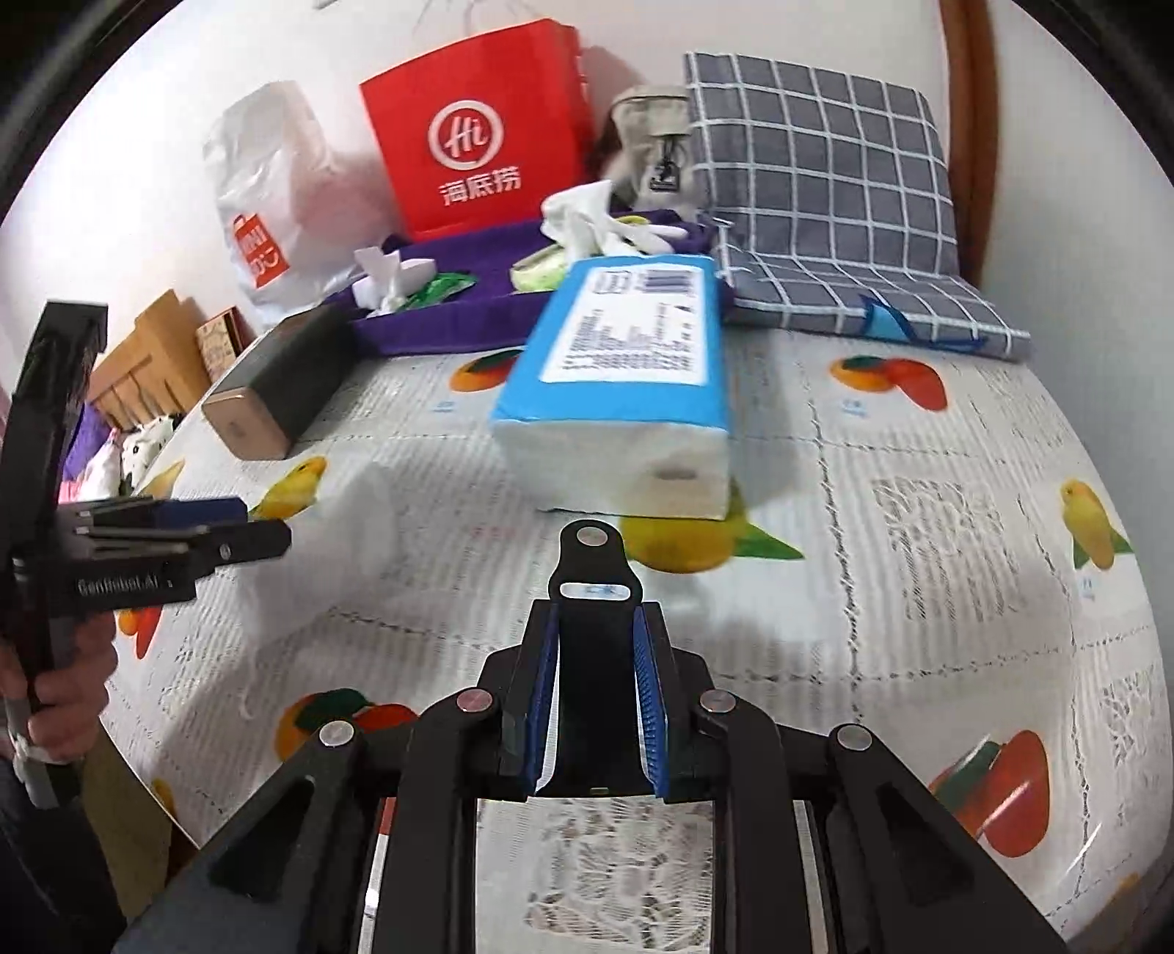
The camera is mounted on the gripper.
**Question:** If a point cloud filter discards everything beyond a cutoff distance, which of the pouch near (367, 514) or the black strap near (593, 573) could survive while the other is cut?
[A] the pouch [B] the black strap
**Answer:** [B] the black strap

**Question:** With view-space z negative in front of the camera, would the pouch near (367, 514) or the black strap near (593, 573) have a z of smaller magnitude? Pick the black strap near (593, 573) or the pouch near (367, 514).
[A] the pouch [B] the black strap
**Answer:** [B] the black strap

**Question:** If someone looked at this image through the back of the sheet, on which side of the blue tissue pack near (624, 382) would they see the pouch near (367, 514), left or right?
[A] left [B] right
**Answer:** [B] right

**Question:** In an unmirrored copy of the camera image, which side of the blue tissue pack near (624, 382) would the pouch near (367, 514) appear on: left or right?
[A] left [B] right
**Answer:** [A] left

